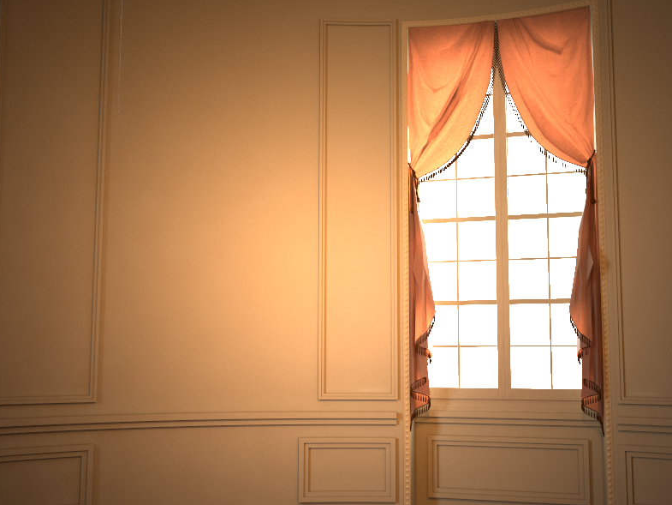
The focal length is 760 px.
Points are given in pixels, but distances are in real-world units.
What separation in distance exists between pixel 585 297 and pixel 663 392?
0.76m

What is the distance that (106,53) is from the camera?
5173 mm

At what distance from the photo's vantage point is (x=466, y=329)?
220 inches

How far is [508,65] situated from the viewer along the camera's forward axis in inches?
219

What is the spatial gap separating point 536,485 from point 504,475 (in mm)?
226

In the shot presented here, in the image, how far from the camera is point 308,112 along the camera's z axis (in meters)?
5.65

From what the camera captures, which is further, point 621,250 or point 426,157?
point 426,157

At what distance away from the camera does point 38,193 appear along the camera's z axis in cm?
481

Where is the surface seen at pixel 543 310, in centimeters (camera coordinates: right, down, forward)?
(149, 42, 545)

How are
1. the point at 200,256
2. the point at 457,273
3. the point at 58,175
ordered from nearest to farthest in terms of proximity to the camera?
1. the point at 58,175
2. the point at 200,256
3. the point at 457,273

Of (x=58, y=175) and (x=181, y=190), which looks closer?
(x=58, y=175)

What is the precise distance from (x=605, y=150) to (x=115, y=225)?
11.0ft

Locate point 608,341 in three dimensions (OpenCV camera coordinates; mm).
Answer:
(1810, 593, 5039)

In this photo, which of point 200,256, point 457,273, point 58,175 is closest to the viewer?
point 58,175

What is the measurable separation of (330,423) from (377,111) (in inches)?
90.7

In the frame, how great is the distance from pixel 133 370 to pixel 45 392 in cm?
57

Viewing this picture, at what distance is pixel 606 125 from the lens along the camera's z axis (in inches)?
206

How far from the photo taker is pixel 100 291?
16.3 ft

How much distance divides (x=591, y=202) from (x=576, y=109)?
0.68 meters

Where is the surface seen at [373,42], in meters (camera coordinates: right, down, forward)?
(0.28, -1.57, 5.76)

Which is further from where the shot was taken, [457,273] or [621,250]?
[457,273]

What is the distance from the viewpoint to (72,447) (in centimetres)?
471

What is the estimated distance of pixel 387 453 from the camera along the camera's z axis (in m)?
5.30
